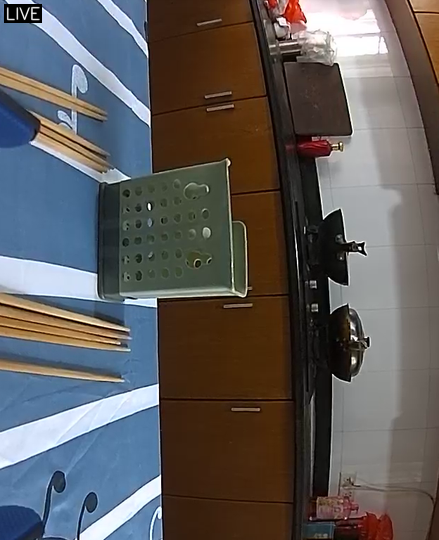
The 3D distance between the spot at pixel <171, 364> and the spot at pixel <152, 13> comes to 1.54 m.
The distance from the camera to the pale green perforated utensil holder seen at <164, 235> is 0.43 m.
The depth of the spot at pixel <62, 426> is 0.35 m.
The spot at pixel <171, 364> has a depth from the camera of 1.61 m.
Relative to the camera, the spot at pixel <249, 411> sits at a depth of 1.53 m.
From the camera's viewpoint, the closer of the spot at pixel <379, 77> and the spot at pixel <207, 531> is the spot at pixel <207, 531>.
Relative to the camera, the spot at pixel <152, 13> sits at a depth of 1.70 m.
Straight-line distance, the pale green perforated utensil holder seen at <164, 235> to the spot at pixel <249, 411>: 1.24 m.
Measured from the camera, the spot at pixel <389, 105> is 2.01 m away.
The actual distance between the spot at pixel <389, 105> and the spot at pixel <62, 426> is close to 2.20 m.
